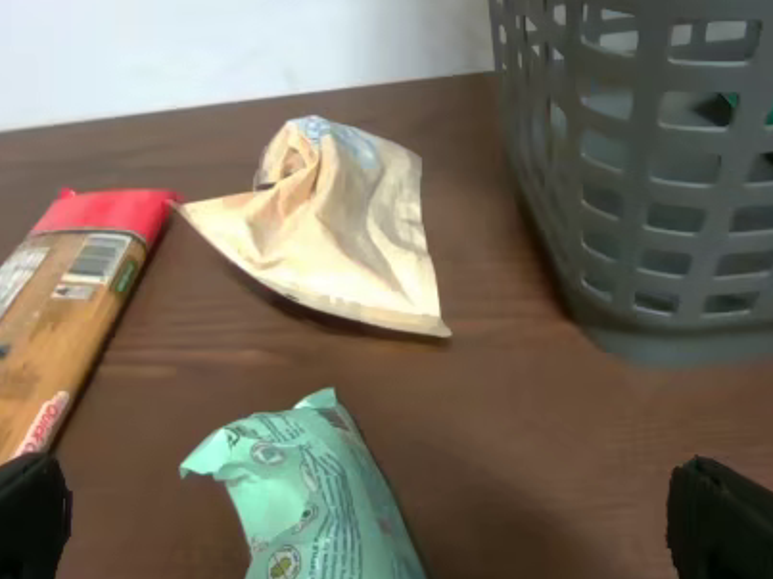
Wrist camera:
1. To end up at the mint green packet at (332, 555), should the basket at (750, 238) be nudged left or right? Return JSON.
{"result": "left"}
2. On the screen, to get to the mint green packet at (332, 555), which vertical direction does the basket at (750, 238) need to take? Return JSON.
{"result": "down"}
